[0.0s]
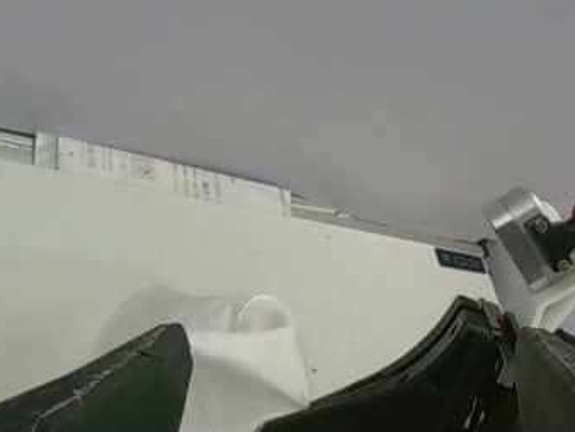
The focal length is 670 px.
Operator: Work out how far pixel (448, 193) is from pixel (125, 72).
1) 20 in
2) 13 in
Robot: 1
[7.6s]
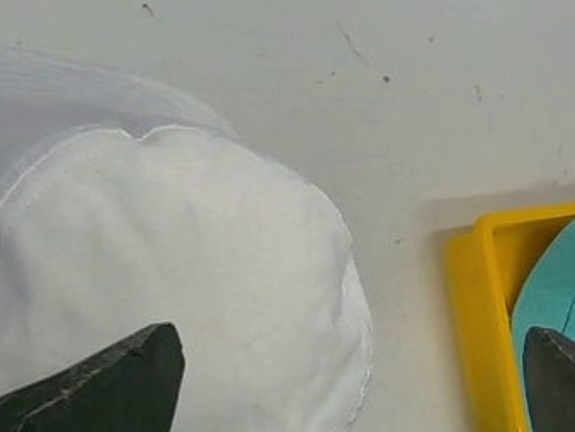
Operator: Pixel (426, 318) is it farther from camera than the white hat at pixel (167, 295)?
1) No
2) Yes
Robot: 2
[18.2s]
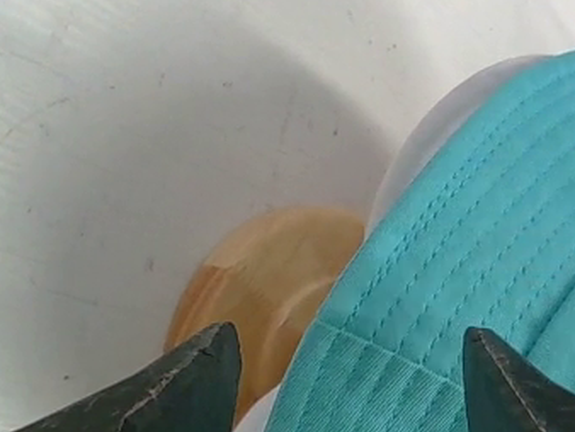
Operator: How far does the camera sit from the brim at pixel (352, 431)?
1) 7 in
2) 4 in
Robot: 1
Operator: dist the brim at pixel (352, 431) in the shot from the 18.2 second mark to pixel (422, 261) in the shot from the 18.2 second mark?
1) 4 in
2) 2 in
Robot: 2
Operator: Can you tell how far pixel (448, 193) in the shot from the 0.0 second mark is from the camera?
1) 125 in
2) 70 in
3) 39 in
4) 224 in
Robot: 3
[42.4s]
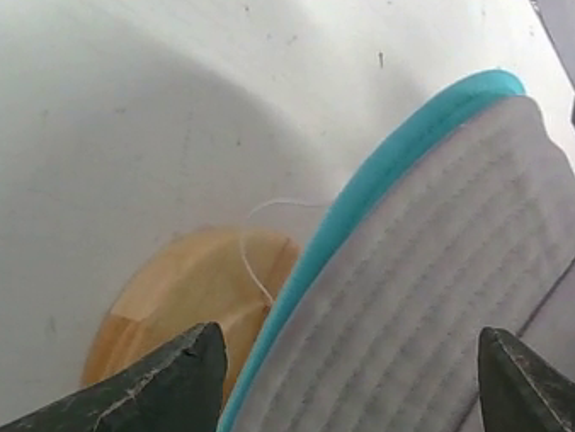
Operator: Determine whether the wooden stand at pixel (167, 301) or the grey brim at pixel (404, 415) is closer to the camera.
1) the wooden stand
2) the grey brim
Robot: 2
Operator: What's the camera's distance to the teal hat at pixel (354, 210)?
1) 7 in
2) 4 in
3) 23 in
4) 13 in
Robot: 1
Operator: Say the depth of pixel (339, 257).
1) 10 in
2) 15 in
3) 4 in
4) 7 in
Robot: 4
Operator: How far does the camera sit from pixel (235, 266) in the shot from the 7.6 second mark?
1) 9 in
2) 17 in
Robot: 1
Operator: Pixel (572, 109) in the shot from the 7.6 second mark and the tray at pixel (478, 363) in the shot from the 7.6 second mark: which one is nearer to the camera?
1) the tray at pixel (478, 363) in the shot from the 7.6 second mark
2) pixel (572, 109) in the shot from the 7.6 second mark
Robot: 1
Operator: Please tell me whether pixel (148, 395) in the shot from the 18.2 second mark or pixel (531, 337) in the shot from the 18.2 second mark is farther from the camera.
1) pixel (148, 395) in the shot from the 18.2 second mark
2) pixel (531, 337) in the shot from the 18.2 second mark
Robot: 2
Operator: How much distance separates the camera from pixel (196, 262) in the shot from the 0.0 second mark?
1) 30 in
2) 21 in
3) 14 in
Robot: 1
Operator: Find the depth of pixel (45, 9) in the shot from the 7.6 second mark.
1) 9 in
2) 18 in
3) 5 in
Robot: 2
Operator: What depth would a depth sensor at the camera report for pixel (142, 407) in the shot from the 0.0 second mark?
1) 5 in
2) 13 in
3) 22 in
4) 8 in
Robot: 1
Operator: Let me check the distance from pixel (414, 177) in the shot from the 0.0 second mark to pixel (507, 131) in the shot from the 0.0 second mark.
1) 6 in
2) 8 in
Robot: 1
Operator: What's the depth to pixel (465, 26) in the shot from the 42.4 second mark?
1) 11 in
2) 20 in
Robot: 2
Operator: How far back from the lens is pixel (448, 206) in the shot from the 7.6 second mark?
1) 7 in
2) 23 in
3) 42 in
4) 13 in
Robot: 2
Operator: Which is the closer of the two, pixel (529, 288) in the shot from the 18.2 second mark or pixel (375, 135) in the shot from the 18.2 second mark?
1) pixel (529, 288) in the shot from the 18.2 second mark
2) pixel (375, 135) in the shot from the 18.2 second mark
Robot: 1
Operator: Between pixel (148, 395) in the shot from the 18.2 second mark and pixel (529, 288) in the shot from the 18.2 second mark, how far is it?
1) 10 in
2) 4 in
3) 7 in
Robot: 2
